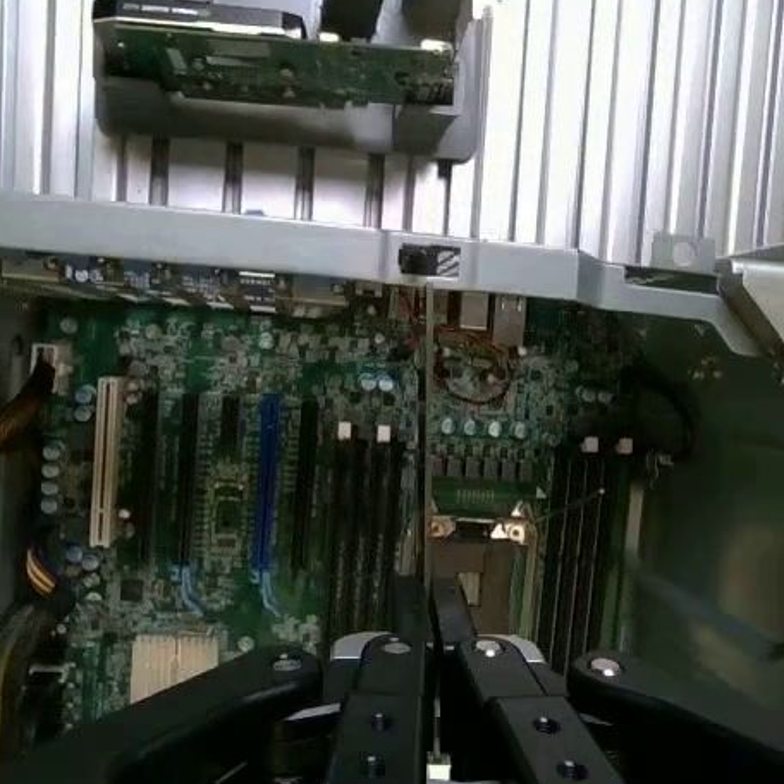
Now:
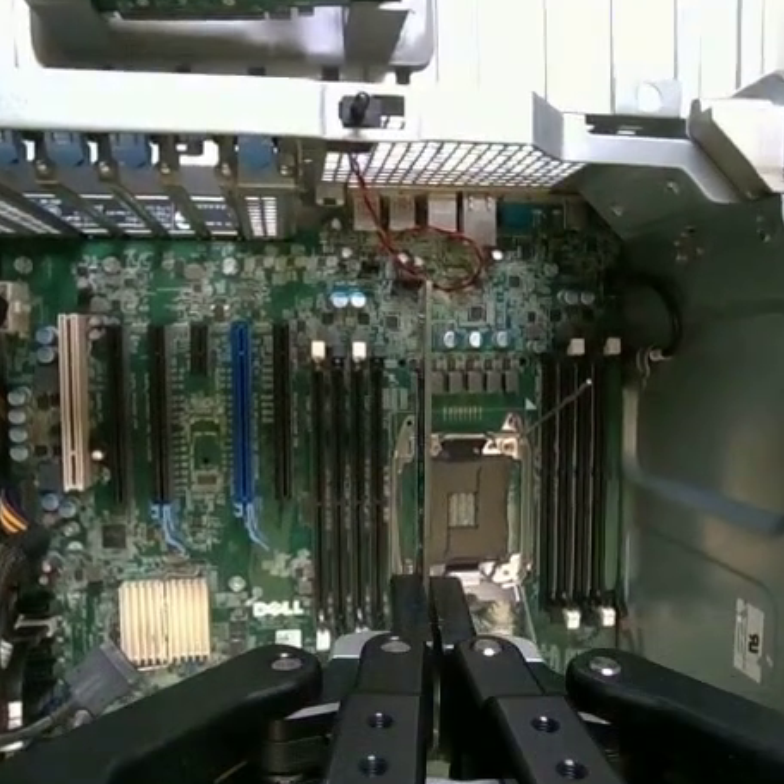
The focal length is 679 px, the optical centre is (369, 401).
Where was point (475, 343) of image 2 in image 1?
[494, 432]
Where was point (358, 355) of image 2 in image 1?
[382, 438]
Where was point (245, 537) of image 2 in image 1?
[258, 600]
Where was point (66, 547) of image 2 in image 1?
[84, 597]
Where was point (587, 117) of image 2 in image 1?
[626, 268]
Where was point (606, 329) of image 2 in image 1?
[619, 427]
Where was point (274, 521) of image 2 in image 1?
[287, 587]
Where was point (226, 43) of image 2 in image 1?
[279, 125]
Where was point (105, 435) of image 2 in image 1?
[133, 493]
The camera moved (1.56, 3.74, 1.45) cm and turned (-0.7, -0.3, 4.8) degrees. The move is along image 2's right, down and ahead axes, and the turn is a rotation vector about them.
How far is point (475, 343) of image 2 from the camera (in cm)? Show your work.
Same point in image 1: (494, 432)
Lens distortion: small
With the camera's turn undone = (494, 432) rotated by (0.7, 0.3, -4.8) degrees = (499, 413)
Parallax in y = 413 - 343 = 70 px
Pixels from centre = 413 - 401 = 12 px
Depth = (focal length * move down - pixels from centre * move ahead) / parallax = (679 * 3.74 - 12 * 1.45) / 70 = (2539.46 - 17.4) / 70 = 2522.06 / 70 = 36.0 cm
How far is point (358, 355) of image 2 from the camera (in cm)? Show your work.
Same point in image 1: (382, 438)
Lens distortion: small
With the camera's turn undone = (382, 438) rotated by (0.7, 0.3, -4.8) degrees = (388, 428)
Parallax in y = 428 - 355 = 73 px
Pixels from centre = 428 - 401 = 27 px
Depth = (focal length * move down - pixels from centre * move ahead) / parallax = (679 * 3.74 - 27 * 1.45) / 73 = (2539.46 - 39.15) / 73 = 2500.31 / 73 = 34.3 cm
